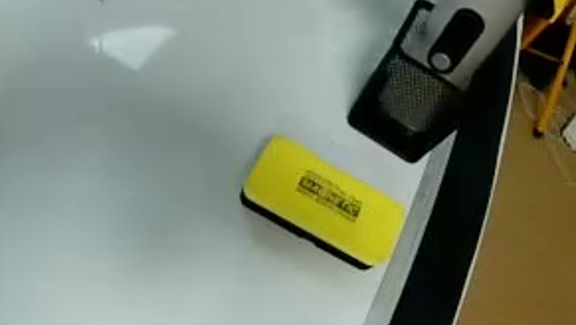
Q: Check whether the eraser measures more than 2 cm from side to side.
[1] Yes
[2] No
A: [1]
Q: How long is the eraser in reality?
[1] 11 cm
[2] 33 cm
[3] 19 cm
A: [1]
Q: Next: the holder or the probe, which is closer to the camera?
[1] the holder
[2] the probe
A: [2]
